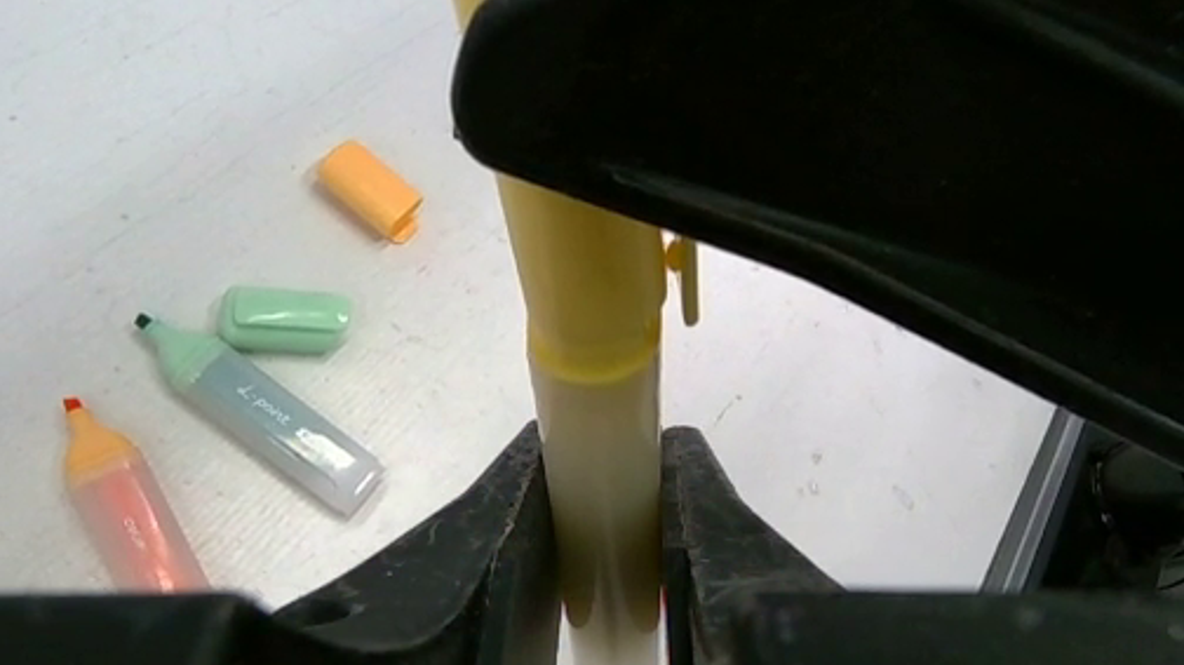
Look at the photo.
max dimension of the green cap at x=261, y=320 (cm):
5
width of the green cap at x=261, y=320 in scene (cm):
2
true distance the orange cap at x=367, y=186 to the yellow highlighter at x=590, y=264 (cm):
32
